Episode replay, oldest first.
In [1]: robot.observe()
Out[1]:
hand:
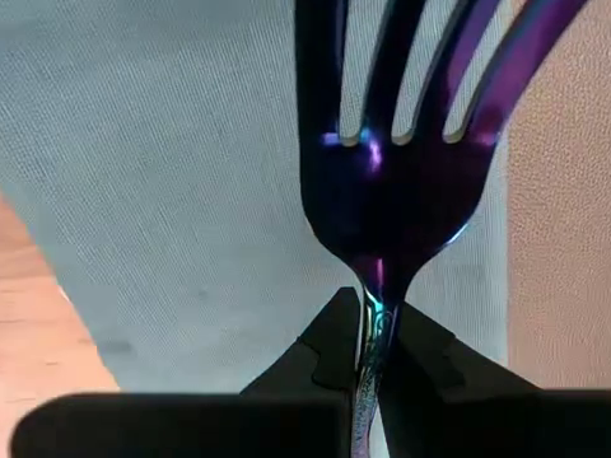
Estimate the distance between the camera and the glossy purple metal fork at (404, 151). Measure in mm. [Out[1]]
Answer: 74 millimeters
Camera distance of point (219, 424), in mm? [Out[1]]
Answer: 35 millimeters
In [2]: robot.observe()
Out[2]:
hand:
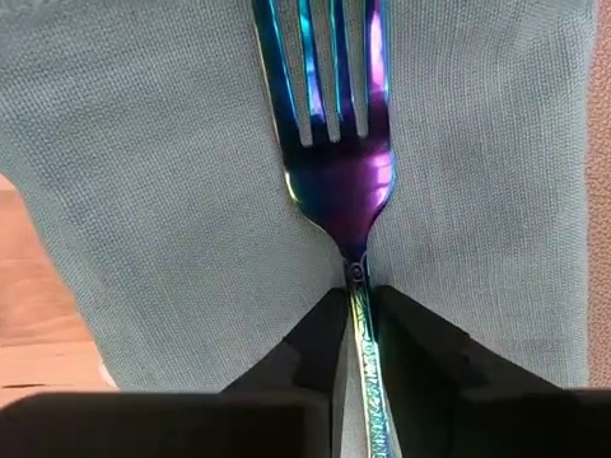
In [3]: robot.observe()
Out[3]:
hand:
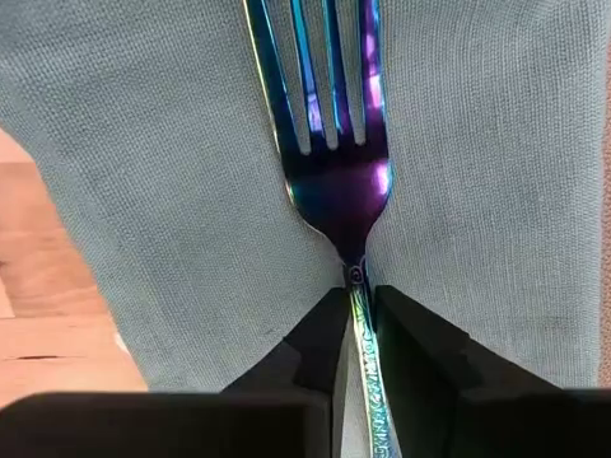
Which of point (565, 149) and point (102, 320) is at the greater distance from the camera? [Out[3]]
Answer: point (102, 320)
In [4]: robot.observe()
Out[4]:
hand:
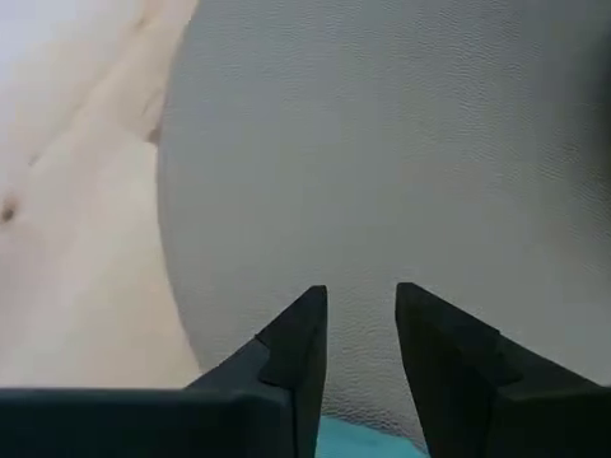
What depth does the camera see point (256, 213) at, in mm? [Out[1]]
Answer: 120 millimeters
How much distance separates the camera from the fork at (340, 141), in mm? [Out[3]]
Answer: 93 millimeters
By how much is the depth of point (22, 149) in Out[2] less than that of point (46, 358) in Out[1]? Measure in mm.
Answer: 44 millimeters
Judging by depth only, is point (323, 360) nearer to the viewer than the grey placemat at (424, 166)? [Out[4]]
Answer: yes
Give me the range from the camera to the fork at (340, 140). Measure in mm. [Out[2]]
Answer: 94 millimeters
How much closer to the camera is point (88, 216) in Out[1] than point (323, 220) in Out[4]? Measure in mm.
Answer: 60 millimeters
